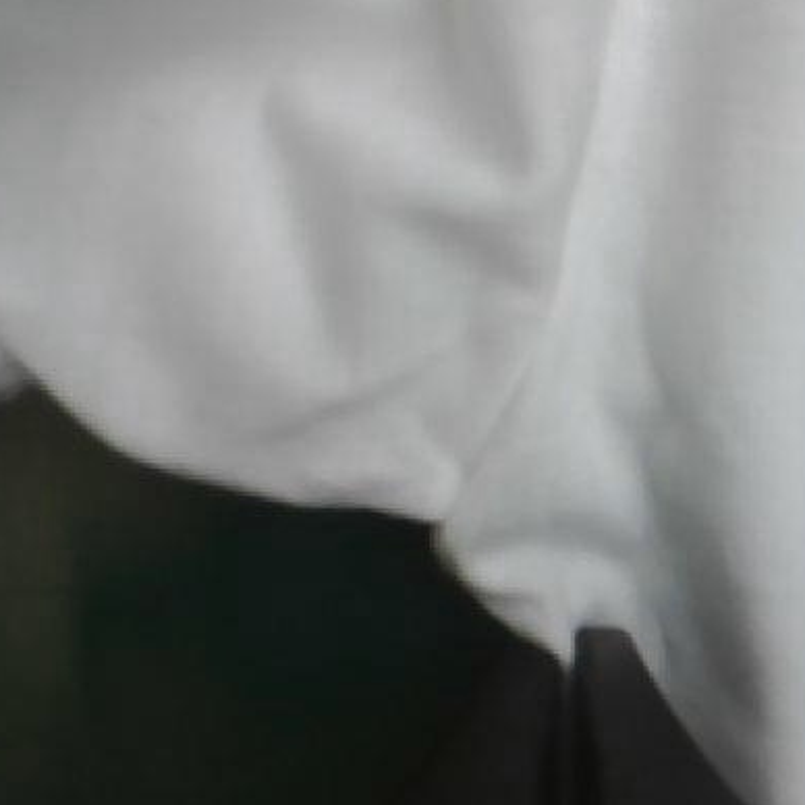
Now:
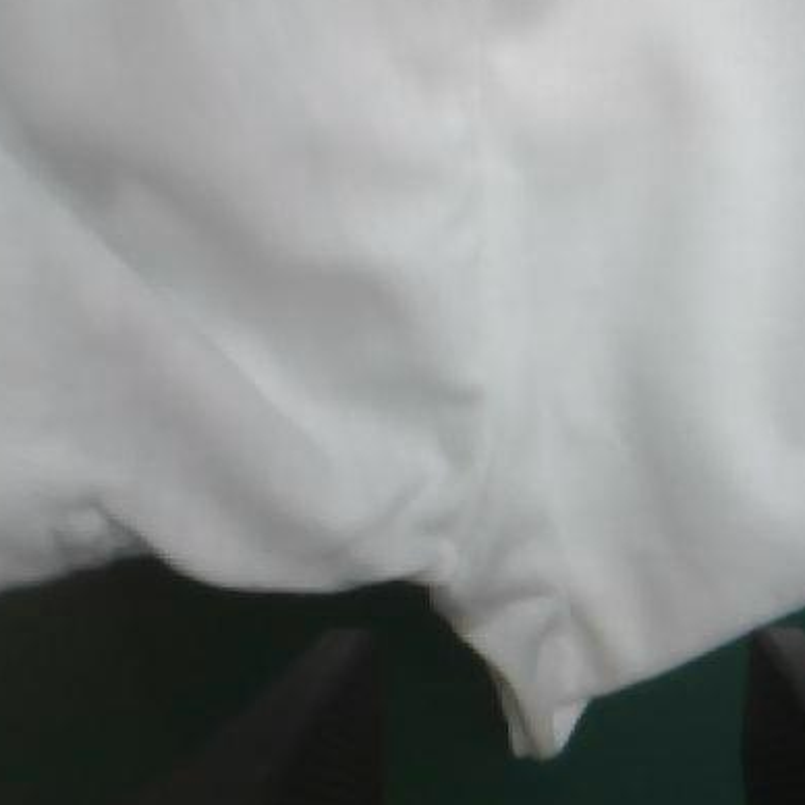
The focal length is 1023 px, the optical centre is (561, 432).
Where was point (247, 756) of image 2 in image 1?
on the gripper
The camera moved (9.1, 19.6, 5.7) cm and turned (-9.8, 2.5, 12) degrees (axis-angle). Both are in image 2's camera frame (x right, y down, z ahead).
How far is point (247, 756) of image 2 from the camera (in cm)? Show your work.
In image 1: it moves with the camera, so can't triangulate
Depth by eye ≈ 8.8 cm
